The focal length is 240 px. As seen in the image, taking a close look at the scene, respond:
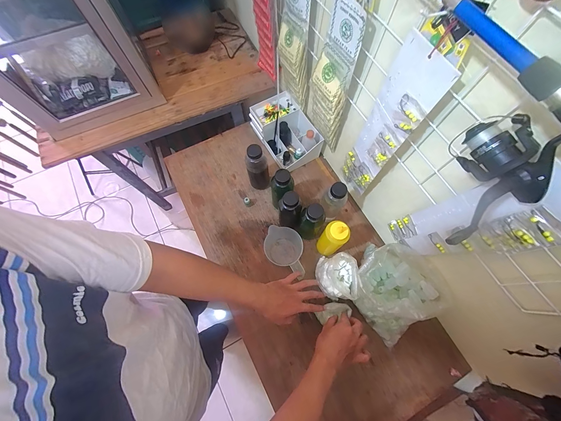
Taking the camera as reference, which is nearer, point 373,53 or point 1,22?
point 373,53

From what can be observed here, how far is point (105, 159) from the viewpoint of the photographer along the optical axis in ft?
2.76

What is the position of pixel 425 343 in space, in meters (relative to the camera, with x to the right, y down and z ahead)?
(0.382, 0.351, 0.636)

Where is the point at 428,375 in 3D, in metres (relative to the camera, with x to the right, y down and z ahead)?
(0.381, 0.425, 0.618)

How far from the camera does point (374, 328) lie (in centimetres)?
63.2

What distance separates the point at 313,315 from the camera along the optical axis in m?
0.67

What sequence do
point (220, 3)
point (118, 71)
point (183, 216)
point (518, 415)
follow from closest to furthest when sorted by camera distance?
1. point (518, 415)
2. point (118, 71)
3. point (220, 3)
4. point (183, 216)

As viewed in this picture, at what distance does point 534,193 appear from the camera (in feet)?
0.88

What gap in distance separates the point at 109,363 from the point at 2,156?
4.332 feet

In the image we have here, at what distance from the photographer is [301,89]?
27.59 inches

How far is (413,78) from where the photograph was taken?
36.5 centimetres

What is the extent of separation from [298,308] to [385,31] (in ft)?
1.87

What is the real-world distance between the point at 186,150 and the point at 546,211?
34.42 inches

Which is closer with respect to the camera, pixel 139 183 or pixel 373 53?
pixel 373 53

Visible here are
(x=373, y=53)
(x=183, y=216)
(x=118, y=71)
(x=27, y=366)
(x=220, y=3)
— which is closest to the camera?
(x=27, y=366)

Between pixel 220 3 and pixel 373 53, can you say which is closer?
pixel 373 53

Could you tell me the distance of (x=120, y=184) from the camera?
1.58 metres

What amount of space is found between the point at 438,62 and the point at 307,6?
33.9 centimetres

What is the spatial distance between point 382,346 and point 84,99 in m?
1.10

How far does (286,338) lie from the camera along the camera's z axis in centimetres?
64.6

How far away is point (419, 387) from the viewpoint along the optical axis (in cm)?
60.9

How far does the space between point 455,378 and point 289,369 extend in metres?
0.42

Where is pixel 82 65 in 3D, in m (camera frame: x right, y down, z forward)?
(-0.580, -0.426, 0.706)
